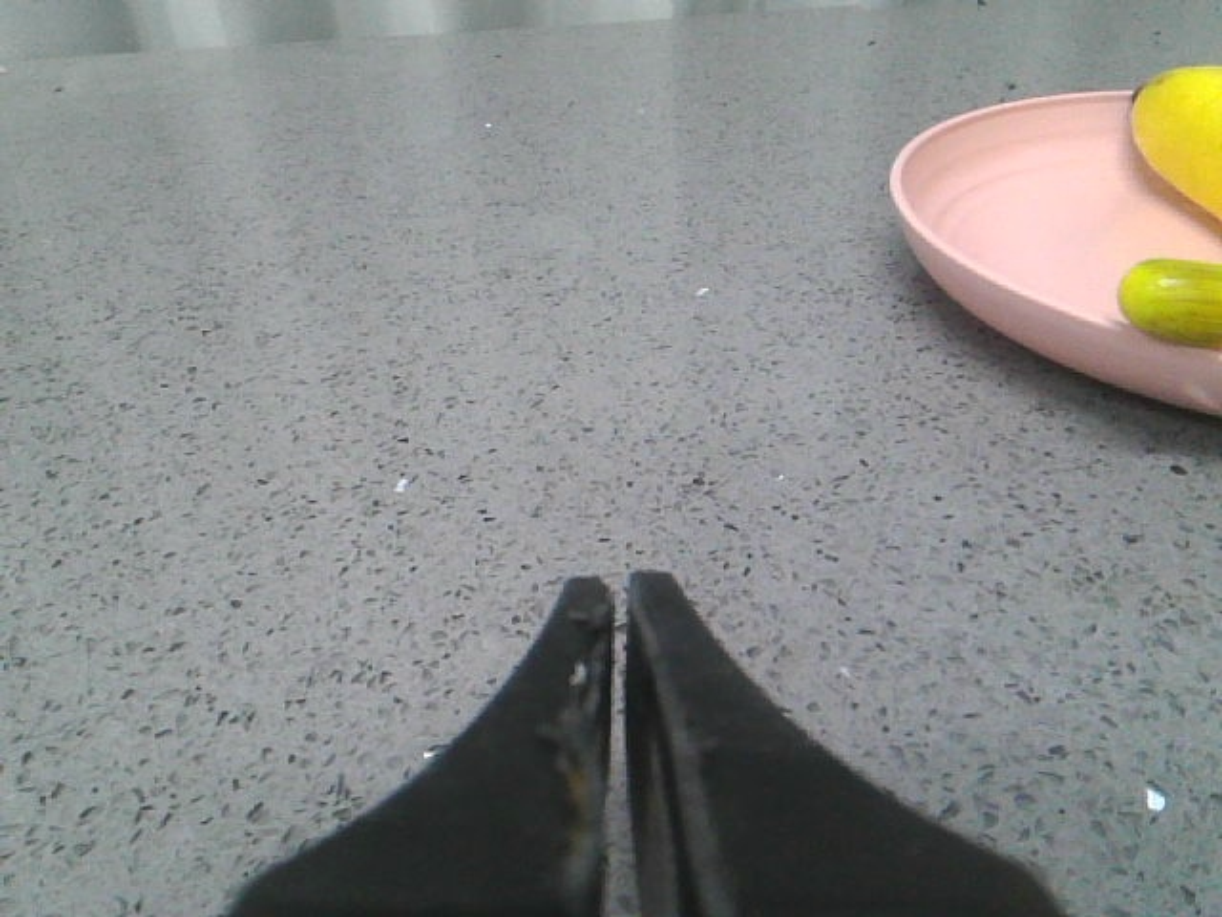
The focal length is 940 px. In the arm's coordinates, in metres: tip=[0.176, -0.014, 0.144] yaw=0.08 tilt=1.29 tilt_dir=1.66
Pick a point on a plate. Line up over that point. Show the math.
Plate: at (1014, 218)
Where the gripper would land: (611, 868)
Error right in the picture ≈ 0.135 m
Error up in the picture ≈ 0.220 m
Picture right, in the arm's axes = (cos(yaw), sin(yaw)) = (cos(0.08), sin(0.08)) = (0.997, 0.080)
Picture up, in the arm's axes = (-sin(yaw), cos(yaw)) = (-0.080, 0.997)
Move = error right * picture right + error up * picture up = 0.135 * (0.997, 0.080) + 0.220 * (-0.080, 0.997) = (0.117, 0.230) m
Target = tip + move = (0.176, -0.014) + (0.117, 0.230) = (0.293, 0.216) m
Distance to move = sqrt(0.117^2 + 0.230^2) = 0.258 m
Already lined up (within 0.02 m)? 0.258 >= 0.02, so no
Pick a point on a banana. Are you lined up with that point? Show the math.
Banana: at (1180, 134)
Where the gripper would land: (611, 868)
Error right in the picture ≈ 0.186 m
Error up in the picture ≈ 0.228 m
Picture right, in the arm's axes = (cos(yaw), sin(yaw)) = (cos(0.08), sin(0.08)) = (0.997, 0.080)
Picture up, in the arm's axes = (-sin(yaw), cos(yaw)) = (-0.080, 0.997)
Move = error right * picture right + error up * picture up = 0.186 * (0.997, 0.080) + 0.228 * (-0.080, 0.997) = (0.167, 0.242) m
Target = tip + move = (0.176, -0.014) + (0.167, 0.242) = (0.343, 0.228) m
Distance to move = sqrt(0.167^2 + 0.242^2) = 0.294 m
Lined up (within 0.02 m)? 0.294 >= 0.02, so no
